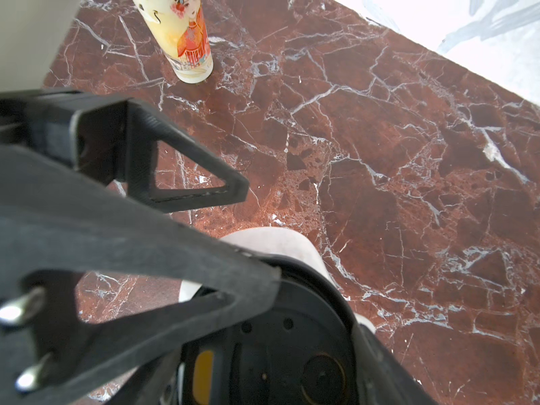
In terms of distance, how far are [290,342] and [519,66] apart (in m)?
0.49

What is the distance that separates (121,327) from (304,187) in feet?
0.85

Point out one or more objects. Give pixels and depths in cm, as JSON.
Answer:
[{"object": "black round lid", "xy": [267, 357], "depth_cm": 8.7}]

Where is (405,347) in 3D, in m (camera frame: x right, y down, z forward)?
(0.153, 0.152, 0.256)

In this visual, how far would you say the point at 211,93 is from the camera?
346 mm

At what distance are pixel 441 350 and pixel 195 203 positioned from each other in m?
0.30

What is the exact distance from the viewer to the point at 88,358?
0.208 ft

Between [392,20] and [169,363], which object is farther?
[392,20]

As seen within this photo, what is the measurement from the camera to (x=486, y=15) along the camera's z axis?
31.6 centimetres

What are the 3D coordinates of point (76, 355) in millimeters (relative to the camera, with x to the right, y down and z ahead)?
(-54, 40, 63)

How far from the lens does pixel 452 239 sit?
0.936 feet

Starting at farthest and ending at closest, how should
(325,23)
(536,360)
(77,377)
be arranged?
(325,23) → (536,360) → (77,377)

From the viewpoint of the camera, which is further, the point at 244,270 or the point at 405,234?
the point at 405,234

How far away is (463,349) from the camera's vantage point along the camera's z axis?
0.26 meters

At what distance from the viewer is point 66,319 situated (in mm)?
60

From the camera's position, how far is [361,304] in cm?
26.8

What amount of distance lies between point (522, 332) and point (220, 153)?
0.41 m

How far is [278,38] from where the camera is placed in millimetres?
369
